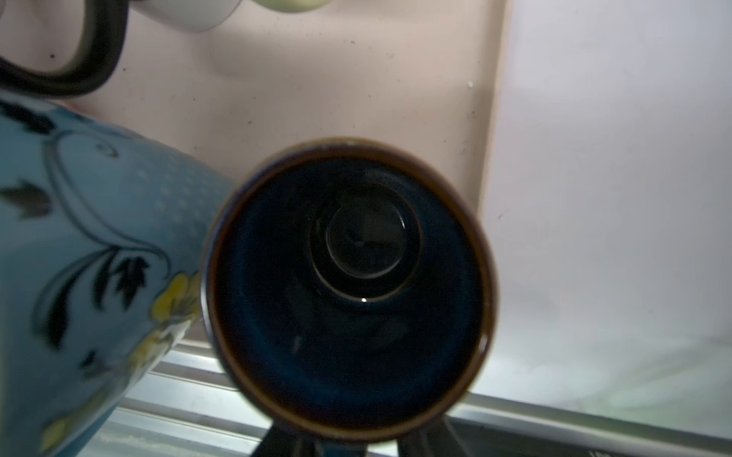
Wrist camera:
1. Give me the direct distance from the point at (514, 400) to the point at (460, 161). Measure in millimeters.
Approximately 124 mm.
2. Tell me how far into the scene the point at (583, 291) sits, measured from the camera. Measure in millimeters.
126 mm.
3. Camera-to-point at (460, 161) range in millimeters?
It's about 122 mm away.
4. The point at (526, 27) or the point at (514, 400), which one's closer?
It's the point at (526, 27).
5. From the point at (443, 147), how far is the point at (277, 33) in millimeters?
96 mm or so.
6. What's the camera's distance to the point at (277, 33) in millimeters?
124 mm.
